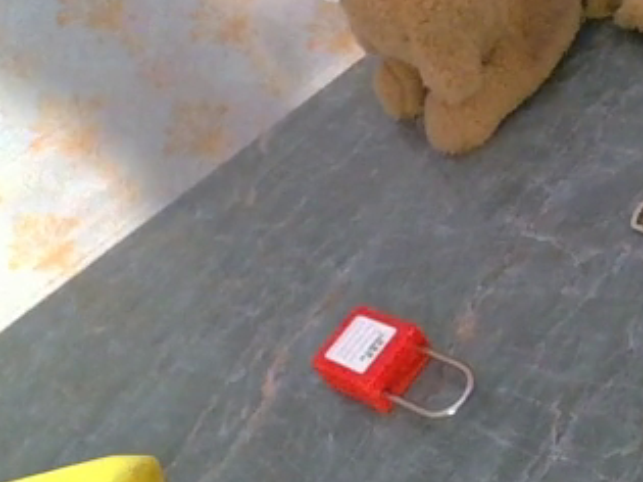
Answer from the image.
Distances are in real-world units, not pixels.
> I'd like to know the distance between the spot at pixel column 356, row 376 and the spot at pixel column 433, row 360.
3.8 centimeters
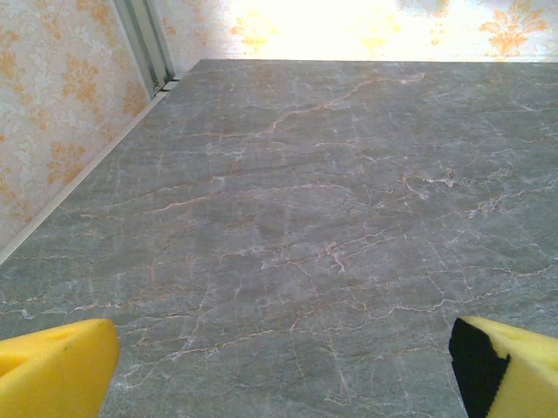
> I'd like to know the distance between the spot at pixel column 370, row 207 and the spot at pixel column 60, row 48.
34.3 centimeters
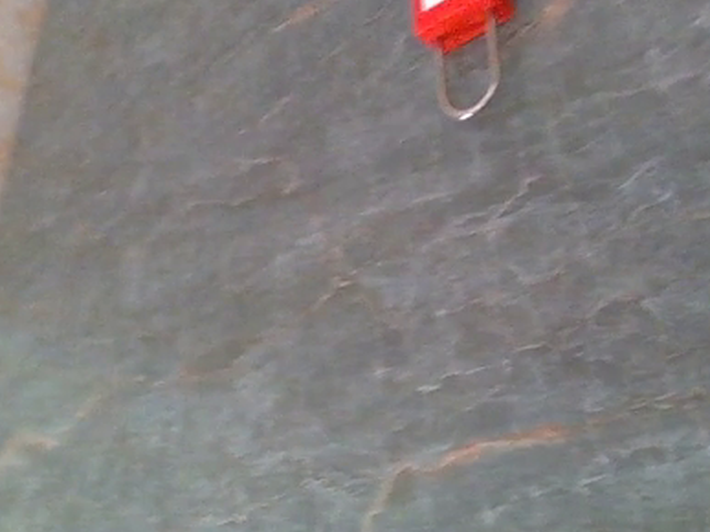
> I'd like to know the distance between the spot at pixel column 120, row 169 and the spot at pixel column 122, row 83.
7.0 centimeters
